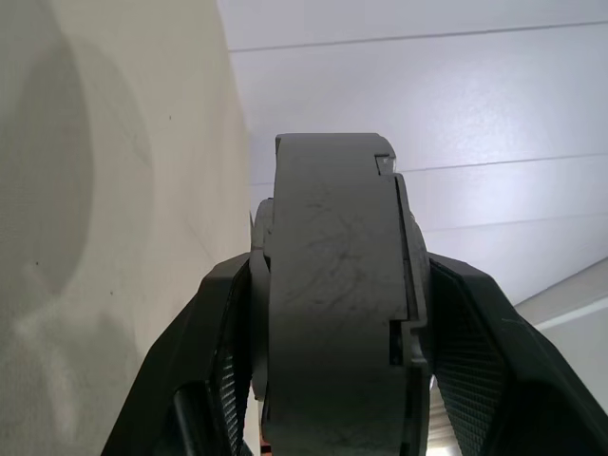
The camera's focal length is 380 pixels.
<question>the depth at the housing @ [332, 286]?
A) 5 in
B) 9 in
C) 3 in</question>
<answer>C)</answer>
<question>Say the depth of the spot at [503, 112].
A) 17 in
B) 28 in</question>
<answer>B)</answer>
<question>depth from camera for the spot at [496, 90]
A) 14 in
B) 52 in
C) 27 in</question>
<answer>C)</answer>
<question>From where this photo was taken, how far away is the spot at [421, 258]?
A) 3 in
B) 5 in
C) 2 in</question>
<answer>A)</answer>
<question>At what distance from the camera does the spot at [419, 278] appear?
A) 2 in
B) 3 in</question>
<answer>B)</answer>
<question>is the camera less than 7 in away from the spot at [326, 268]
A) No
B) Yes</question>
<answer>B)</answer>
